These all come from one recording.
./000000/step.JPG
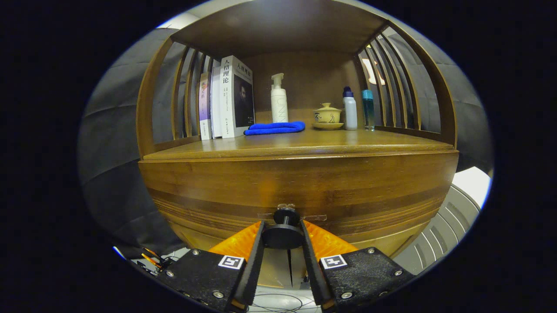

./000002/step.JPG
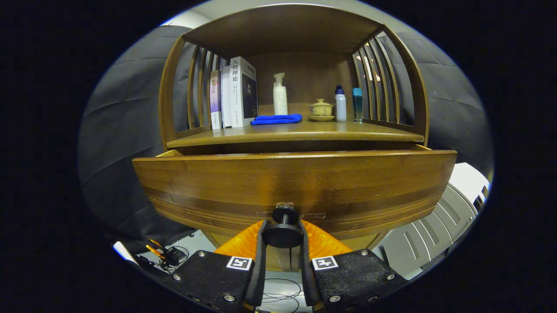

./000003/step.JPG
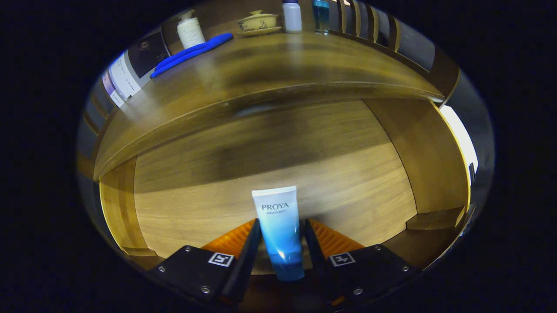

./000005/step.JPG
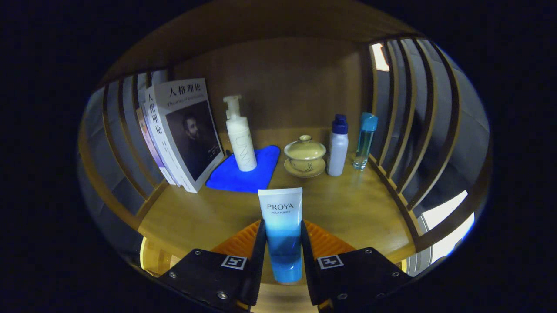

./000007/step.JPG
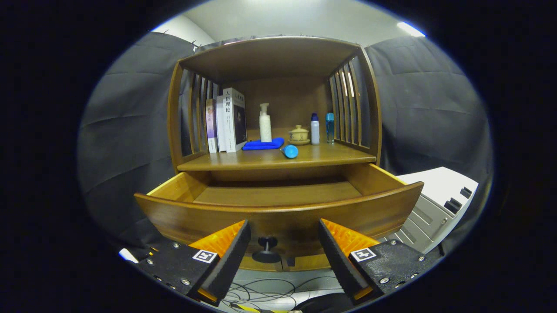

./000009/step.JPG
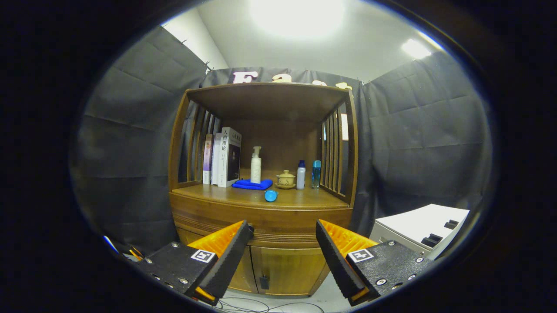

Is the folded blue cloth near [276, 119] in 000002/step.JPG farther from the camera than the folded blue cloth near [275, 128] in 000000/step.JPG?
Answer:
Yep.
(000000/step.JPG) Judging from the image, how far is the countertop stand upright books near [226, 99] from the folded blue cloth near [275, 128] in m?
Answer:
0.148
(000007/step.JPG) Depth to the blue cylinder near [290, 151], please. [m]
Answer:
0.337
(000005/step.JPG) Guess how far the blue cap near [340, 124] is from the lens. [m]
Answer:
0.228
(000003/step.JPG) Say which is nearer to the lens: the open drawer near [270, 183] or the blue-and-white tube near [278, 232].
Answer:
blue-and-white tube
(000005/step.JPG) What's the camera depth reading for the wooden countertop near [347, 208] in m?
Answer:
0.212
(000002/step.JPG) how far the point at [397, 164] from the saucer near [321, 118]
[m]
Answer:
0.328
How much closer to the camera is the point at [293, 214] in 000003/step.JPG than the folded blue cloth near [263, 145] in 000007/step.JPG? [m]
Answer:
0.393
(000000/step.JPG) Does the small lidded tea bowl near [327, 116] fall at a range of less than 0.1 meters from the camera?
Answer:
Nope.
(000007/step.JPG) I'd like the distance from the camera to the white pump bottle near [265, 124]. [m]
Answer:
0.533
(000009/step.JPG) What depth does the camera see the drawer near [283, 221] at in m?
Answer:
0.331
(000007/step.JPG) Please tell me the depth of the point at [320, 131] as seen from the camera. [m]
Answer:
0.641
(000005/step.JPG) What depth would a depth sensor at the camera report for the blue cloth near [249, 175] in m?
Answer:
0.283
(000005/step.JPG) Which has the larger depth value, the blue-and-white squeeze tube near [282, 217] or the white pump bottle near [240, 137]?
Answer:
white pump bottle
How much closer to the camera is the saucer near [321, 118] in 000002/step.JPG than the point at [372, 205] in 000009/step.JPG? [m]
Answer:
0.667
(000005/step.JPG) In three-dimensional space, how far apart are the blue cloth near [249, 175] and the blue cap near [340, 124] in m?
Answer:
0.206
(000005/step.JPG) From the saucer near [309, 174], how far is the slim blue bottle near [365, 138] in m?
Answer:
0.147
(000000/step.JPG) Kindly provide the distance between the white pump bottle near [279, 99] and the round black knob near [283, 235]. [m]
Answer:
0.363
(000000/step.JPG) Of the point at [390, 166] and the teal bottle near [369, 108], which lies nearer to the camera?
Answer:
point at [390, 166]
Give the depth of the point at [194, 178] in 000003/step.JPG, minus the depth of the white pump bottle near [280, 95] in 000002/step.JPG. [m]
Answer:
-0.246
